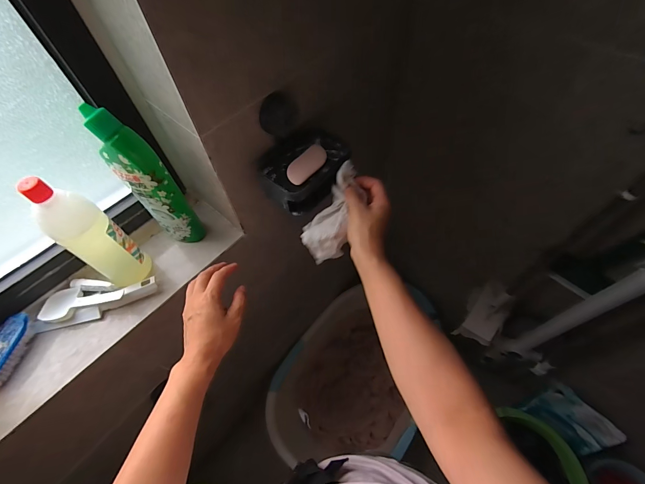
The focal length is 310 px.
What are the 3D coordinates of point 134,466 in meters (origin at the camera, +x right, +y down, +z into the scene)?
(-0.183, 0.218, 0.304)

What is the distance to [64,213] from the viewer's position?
37.7 cm

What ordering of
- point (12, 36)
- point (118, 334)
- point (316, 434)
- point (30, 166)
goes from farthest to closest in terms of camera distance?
1. point (316, 434)
2. point (118, 334)
3. point (30, 166)
4. point (12, 36)

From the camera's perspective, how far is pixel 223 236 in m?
0.56

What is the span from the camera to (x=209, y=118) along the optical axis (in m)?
0.37

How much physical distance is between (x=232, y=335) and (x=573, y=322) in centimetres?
80.3

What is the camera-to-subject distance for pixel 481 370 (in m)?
1.14

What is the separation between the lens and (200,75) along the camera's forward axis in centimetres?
33.8

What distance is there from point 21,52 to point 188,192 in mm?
271

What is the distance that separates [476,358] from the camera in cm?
114.7

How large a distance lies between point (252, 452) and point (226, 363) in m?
0.33

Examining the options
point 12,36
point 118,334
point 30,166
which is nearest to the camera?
point 12,36

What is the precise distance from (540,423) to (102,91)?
1464 mm

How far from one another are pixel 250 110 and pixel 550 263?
710 mm

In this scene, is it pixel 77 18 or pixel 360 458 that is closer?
pixel 77 18

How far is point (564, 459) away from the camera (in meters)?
1.01

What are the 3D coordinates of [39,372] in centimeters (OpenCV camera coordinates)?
(-39.5, 18.2, 44.0)

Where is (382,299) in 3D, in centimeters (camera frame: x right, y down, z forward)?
(7.3, 6.9, 38.0)

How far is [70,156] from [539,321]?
1.06 m

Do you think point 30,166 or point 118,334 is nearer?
point 30,166

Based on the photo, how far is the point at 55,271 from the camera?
471mm

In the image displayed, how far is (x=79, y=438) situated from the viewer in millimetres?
503

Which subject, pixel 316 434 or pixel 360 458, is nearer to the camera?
pixel 360 458
